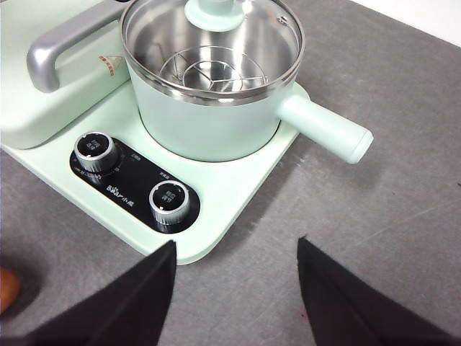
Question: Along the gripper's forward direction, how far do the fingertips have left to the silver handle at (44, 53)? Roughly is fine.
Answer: 192 millimeters

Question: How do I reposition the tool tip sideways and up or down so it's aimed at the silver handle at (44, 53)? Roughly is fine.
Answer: 164 millimeters left and 66 millimeters up

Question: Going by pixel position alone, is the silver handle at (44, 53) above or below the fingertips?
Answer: above

